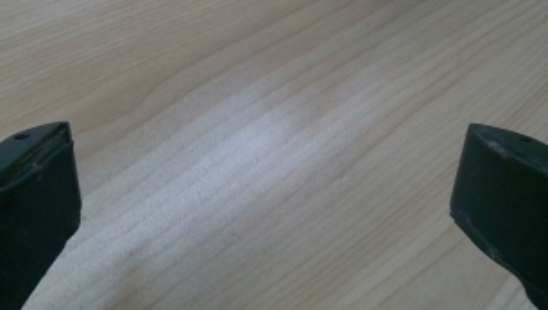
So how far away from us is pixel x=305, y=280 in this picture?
5.3 inches
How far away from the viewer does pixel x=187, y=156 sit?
5.8 inches
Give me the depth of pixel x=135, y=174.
5.5 inches
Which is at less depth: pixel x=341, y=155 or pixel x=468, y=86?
pixel x=341, y=155
